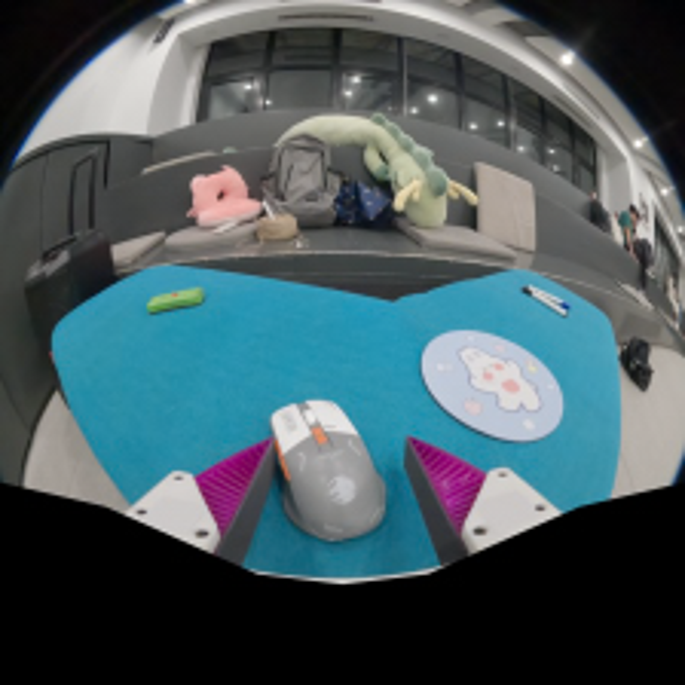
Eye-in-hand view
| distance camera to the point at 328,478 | 0.133 m |
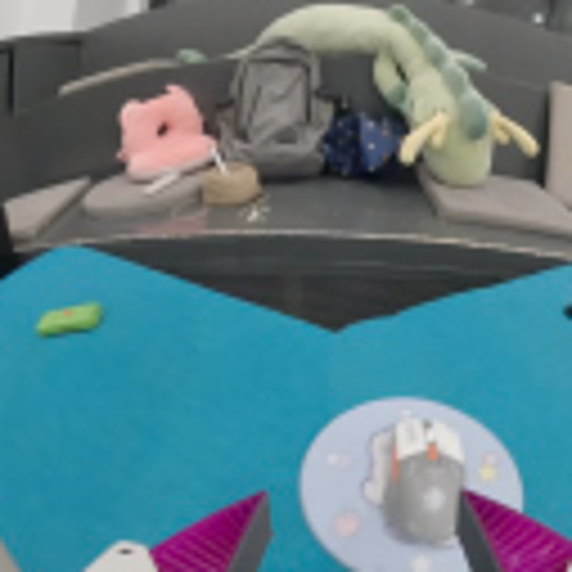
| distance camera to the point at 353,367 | 0.438 m |
